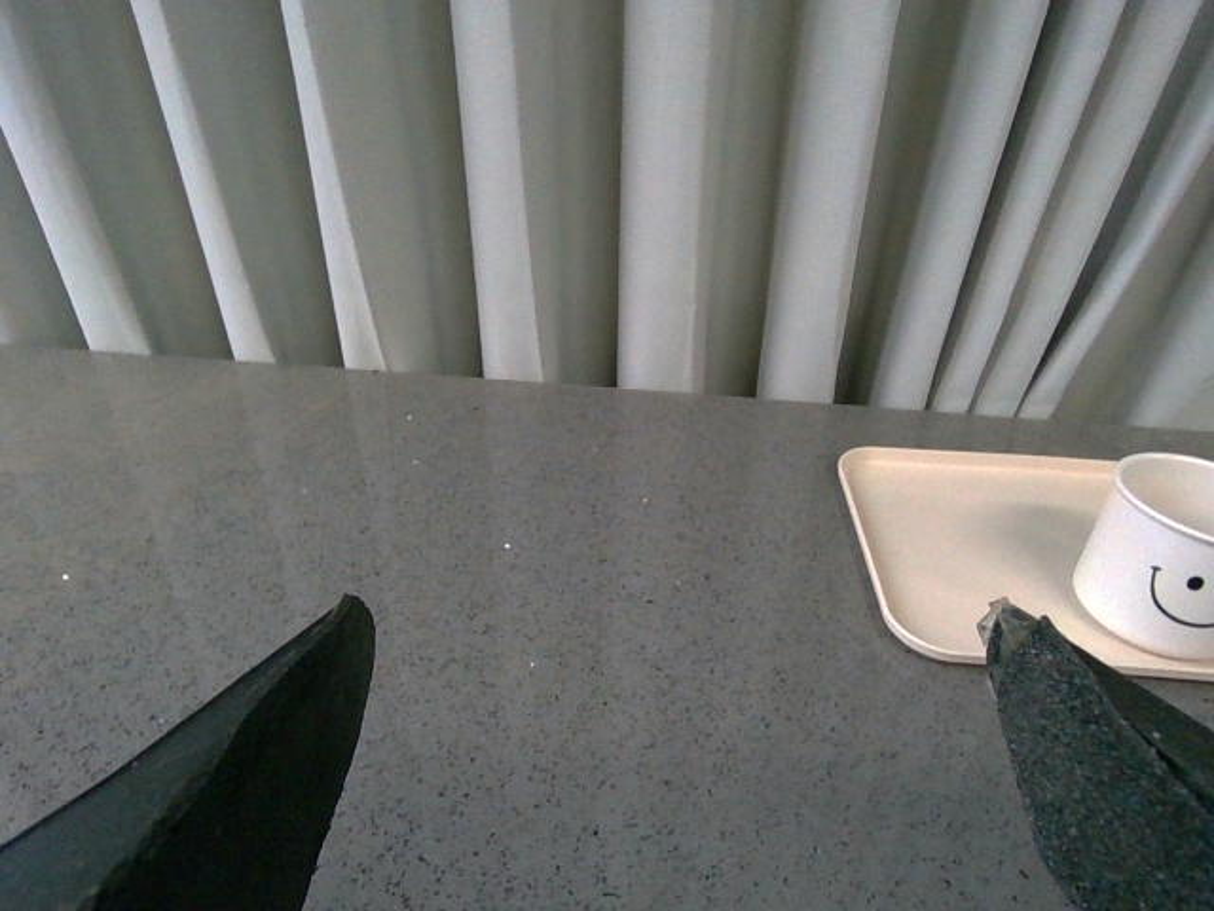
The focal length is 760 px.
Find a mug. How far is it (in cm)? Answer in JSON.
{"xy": [1144, 574], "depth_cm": 40.3}
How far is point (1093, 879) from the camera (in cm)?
8.0
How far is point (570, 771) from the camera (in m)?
0.35
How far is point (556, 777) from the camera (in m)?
0.35
